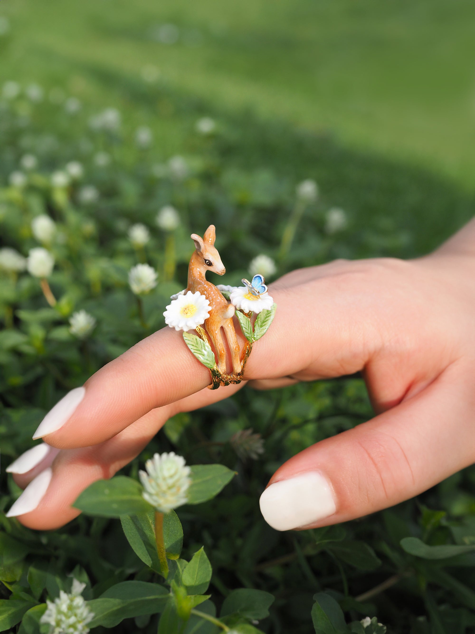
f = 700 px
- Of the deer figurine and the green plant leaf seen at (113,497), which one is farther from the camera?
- The deer figurine
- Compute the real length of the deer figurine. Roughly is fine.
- 4 centimeters
